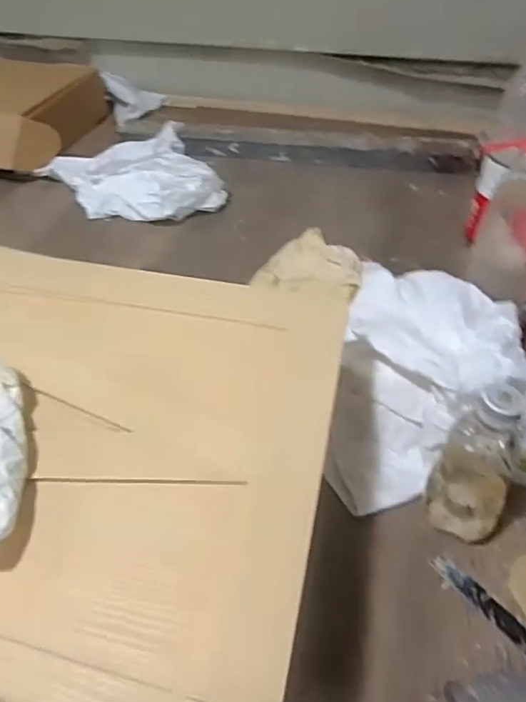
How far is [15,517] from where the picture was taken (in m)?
0.367

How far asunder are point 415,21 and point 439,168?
15.27 inches

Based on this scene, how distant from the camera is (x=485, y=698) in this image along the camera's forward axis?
1.411 feet

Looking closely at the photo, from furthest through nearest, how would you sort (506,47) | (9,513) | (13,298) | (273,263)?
(506,47)
(273,263)
(13,298)
(9,513)

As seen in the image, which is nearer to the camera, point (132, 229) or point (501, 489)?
point (501, 489)

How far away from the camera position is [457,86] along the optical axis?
1120mm

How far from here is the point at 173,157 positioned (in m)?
0.865

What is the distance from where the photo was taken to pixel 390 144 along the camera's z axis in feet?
3.179

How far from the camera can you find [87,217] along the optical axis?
873mm

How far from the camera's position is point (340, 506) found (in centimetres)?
53.4

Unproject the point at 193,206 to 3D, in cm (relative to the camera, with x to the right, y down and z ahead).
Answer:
(-11.0, -22.8, 84.8)

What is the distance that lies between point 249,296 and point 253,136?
485mm

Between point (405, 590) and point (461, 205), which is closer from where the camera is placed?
point (405, 590)

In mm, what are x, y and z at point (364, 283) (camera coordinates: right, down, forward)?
(118, -83, 672)

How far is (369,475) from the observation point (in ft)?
1.861

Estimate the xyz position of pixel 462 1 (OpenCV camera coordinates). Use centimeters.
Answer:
(37.3, -66.1, 103.0)

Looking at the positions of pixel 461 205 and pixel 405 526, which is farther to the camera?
pixel 461 205

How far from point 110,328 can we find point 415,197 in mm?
568

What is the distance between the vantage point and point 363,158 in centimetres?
96.7

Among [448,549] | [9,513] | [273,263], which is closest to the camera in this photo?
[9,513]

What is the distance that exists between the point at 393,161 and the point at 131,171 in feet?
1.458

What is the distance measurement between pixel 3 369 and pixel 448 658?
41.4 centimetres

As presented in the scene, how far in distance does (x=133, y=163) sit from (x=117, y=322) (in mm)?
378
